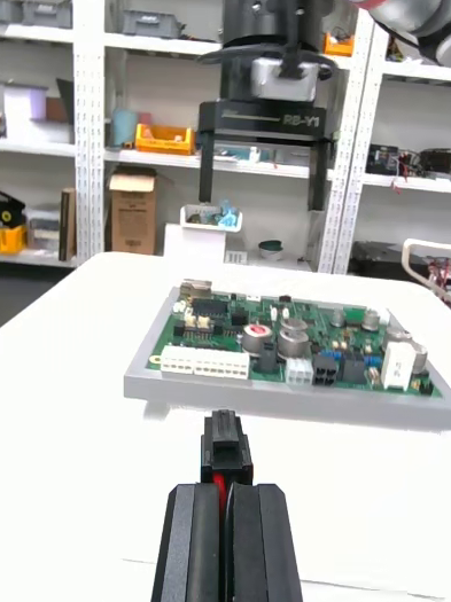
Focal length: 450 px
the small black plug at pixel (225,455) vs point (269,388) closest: The small black plug at pixel (225,455)
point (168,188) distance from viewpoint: 2.7 meters
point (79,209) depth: 2.5 meters
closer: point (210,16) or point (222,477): Point (222,477)
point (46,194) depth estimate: 2.7 meters
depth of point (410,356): 0.3 meters
